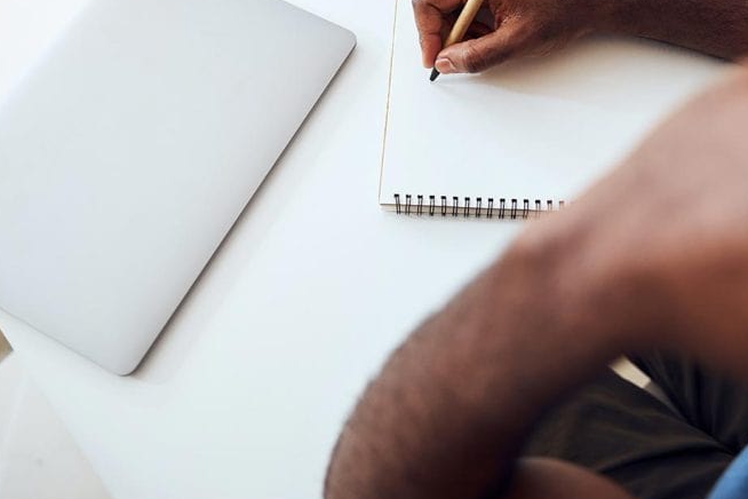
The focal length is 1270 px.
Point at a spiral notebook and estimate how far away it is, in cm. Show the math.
Location: (519, 121)
Endpoints: (383, 150), (718, 70)
Size in the image = √((718 − 383)² + (150 − 70)²) = 344 px
Real size ≈ 24.1 cm
Distance from the camera = focal length × real size ÷ size in the image = 1270 × 24.1 ÷ 344 = 89.0 cm
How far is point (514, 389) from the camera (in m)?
0.56
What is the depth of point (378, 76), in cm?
91.8
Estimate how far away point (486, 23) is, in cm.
91.3
